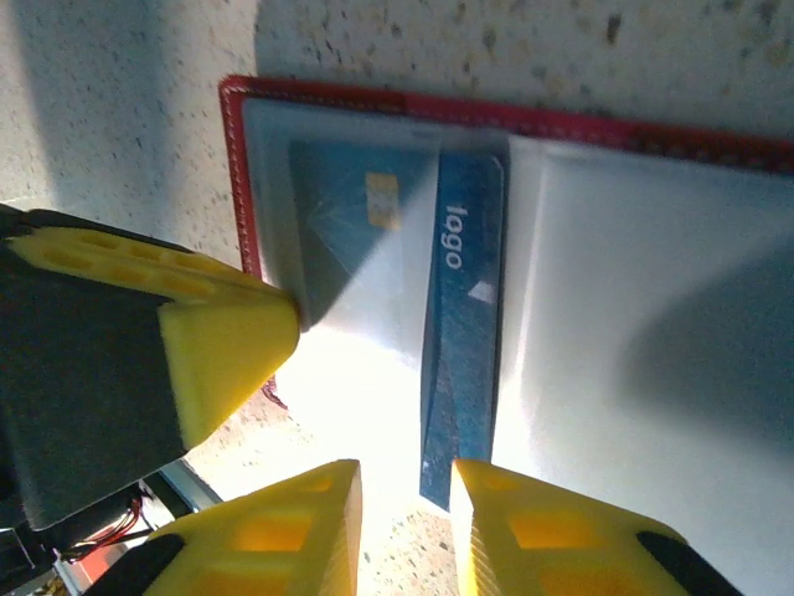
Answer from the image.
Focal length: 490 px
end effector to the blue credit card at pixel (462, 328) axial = 2.3 cm.
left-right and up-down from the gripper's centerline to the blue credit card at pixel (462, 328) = 1.2 cm to the right / 2.1 cm up.
